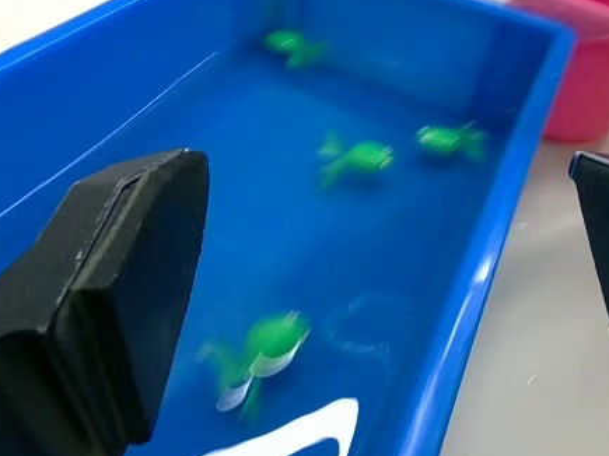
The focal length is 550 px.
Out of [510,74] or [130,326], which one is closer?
[130,326]

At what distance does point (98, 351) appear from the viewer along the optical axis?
0.206 ft

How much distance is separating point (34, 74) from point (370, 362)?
6.31 inches

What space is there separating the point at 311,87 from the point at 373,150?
0.197 feet

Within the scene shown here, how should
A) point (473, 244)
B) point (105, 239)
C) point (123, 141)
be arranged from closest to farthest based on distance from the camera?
point (105, 239) → point (473, 244) → point (123, 141)

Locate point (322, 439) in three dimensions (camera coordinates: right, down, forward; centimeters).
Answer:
(0.6, 6.7, 17.9)

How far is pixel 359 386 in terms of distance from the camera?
7.53 inches

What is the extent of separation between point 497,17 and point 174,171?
0.776 feet

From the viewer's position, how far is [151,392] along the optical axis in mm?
72

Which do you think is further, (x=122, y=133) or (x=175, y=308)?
(x=122, y=133)

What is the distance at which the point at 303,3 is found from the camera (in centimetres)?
29.8

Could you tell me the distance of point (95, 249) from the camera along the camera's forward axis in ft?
0.204

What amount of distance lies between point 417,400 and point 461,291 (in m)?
0.038

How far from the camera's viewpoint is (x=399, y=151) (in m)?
0.283

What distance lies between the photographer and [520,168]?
19.4 cm

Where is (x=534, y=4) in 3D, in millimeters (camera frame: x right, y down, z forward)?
(118, -115, 267)

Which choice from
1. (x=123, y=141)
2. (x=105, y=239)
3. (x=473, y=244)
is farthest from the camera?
(x=123, y=141)

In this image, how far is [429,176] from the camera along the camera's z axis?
274 millimetres

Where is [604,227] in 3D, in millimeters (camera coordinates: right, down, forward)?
(48, 0, 84)

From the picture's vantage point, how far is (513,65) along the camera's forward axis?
10.66 inches

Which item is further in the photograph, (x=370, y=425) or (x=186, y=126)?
(x=186, y=126)

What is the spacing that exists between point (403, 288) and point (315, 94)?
0.440ft
